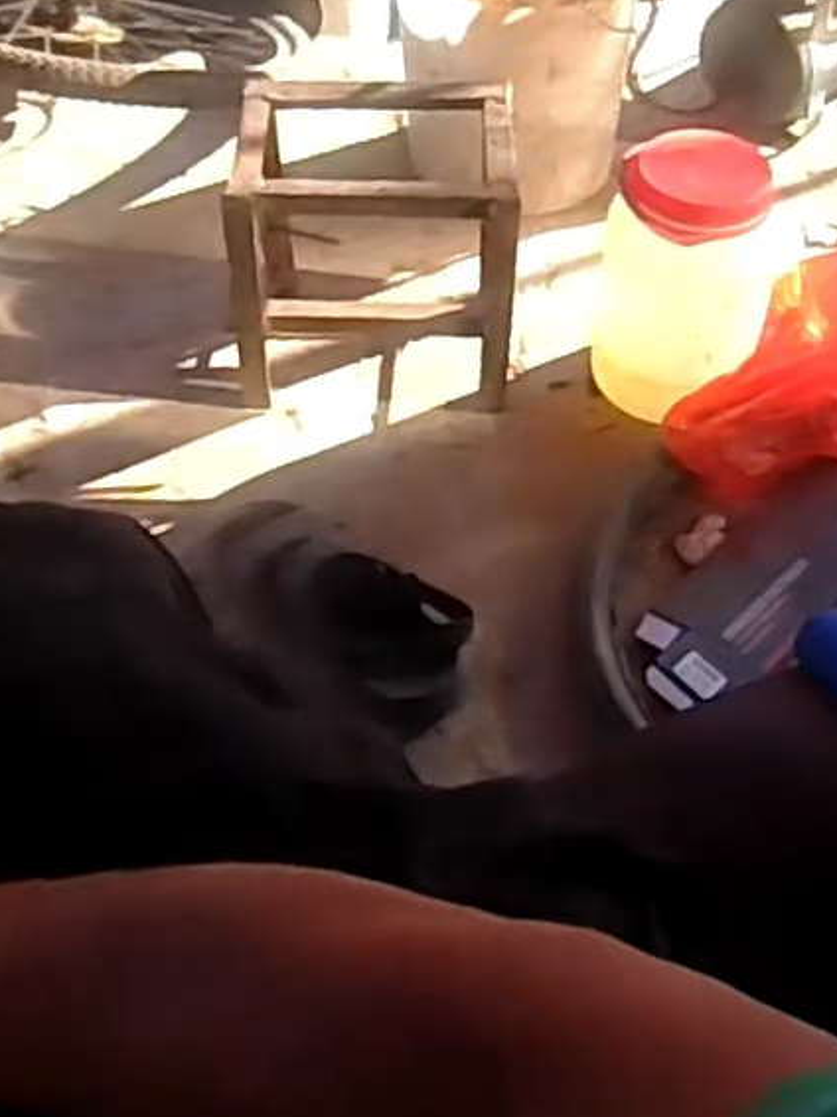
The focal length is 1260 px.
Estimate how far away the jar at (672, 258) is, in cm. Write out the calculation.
Opposite edges: (701, 128), (659, 425)
True span ≈ 29.3 cm
Apparent span = √((701 - 659)² + (425 - 128)²) = 300 px
Depth = focal length · true span / apparent span = 1260 · 29.3 / 300 = 123.1 cm
